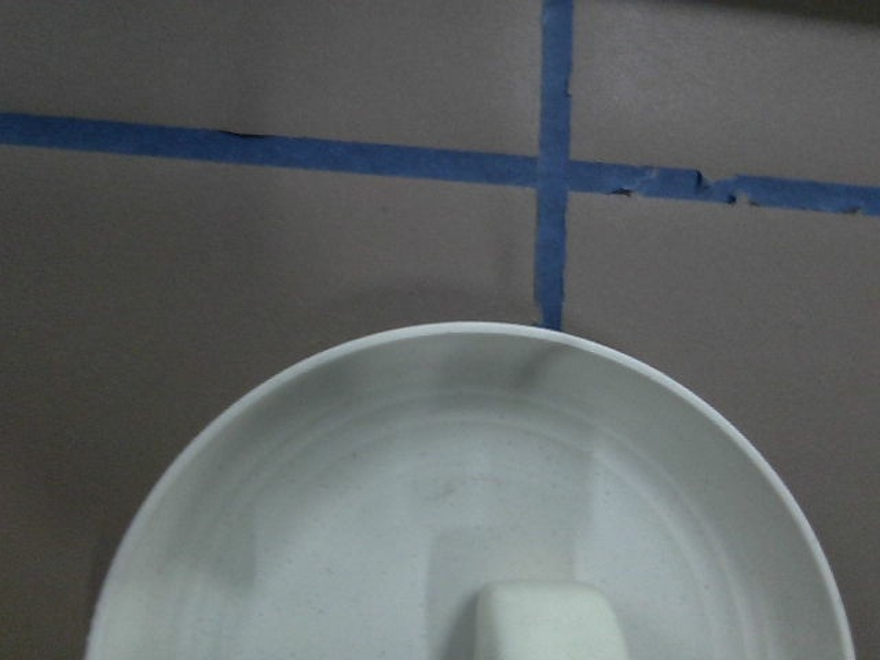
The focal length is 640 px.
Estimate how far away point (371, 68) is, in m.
0.201
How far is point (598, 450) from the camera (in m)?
0.190
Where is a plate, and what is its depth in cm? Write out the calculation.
Location: (345, 523)
Opposite edges: (151, 491), (788, 491)
Span in pixels = 788 - 151 = 637 px
Physical span ~ 17.2 cm
Distance = focal length * physical span / span in pixels = 640 * 17.2 / 637 = 17.3 cm
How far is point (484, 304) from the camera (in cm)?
19.8
